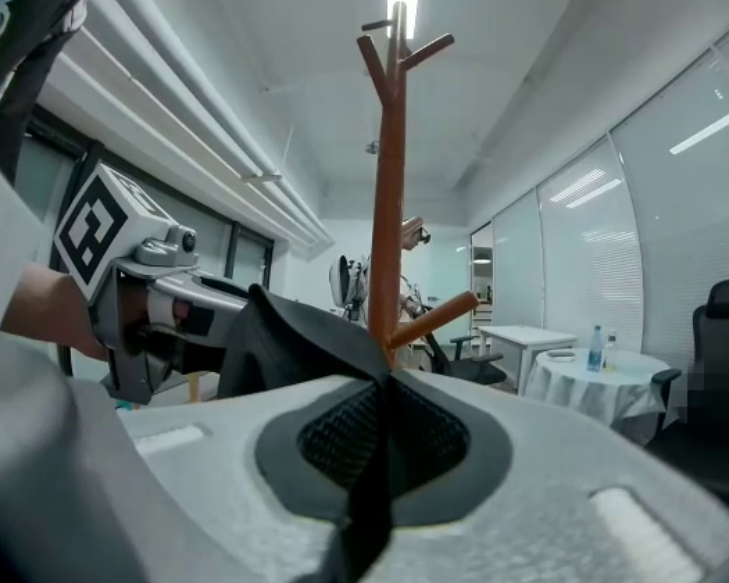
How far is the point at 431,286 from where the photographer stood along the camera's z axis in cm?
395.8

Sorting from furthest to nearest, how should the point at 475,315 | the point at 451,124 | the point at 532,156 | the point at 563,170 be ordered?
the point at 475,315, the point at 451,124, the point at 532,156, the point at 563,170

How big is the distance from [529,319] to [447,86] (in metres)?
2.914

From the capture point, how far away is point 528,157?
1.819 metres

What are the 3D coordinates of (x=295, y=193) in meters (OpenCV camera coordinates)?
(-0.762, -1.027, 2.054)

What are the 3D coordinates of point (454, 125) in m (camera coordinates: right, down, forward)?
(1.222, -2.294, 2.204)

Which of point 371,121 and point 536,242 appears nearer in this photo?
point 536,242

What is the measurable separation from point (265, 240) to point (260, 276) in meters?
0.556

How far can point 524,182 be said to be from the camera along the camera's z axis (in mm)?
1991

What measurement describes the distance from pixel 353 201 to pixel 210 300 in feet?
14.481

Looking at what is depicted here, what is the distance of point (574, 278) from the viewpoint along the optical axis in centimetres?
137.2

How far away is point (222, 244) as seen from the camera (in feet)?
7.214

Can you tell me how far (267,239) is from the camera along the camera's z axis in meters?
3.033

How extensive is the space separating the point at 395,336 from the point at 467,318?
429.8 cm

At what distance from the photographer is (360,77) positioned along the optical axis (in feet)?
5.198

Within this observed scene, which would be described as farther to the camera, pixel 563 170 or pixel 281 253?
pixel 281 253

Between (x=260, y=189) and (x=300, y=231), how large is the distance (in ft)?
5.162

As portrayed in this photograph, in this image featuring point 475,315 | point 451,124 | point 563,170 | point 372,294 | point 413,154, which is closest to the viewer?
point 372,294

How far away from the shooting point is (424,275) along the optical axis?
396.9 cm

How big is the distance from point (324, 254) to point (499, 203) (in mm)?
3309

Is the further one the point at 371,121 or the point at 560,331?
the point at 371,121

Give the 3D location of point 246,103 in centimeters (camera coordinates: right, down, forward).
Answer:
(-125.6, -183.3, 149.4)

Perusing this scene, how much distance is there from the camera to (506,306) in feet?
8.421
